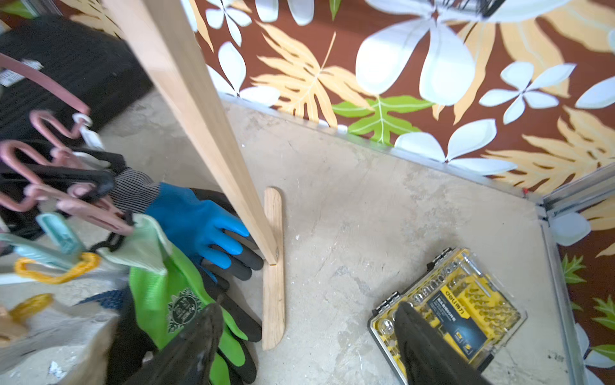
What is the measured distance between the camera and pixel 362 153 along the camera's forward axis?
449 mm

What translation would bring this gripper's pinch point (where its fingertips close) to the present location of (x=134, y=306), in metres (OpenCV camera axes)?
(-0.161, 0.049, 0.107)

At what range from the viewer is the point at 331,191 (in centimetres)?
40.3

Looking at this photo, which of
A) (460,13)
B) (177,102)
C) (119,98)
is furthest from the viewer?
(119,98)

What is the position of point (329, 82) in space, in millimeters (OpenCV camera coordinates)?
(45, -199, 422)

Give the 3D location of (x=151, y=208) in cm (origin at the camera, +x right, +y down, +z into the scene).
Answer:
(-20.0, 2.0, 28.0)

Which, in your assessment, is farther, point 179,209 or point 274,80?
point 274,80

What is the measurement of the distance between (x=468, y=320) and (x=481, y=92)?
31.9 cm

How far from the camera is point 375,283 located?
33.2cm

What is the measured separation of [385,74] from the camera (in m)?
0.375

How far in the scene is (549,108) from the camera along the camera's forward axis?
331 millimetres

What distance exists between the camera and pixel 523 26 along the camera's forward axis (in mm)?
271

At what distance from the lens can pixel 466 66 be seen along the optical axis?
325mm

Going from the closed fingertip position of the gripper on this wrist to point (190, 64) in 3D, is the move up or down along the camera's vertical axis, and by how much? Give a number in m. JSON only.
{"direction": "up", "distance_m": 0.095}

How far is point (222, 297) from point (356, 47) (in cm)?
40.6

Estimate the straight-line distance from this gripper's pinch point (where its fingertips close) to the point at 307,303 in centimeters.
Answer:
24.0

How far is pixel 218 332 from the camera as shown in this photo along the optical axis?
3.68 inches

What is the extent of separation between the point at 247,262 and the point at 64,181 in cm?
19.9

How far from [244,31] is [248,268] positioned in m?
0.391

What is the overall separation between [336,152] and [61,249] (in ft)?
1.302

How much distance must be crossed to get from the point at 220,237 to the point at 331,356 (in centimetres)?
21.0

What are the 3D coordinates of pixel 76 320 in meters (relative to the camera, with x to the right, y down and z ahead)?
(-0.173, 0.090, 0.162)

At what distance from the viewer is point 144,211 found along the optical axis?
27.5cm

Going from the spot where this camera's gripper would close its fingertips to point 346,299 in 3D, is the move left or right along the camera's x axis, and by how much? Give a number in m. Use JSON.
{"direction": "right", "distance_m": 0.059}

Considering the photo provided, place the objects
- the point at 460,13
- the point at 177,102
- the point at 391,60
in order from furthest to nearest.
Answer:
the point at 391,60
the point at 460,13
the point at 177,102

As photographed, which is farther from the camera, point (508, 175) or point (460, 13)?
point (508, 175)

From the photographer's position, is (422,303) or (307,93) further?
(307,93)
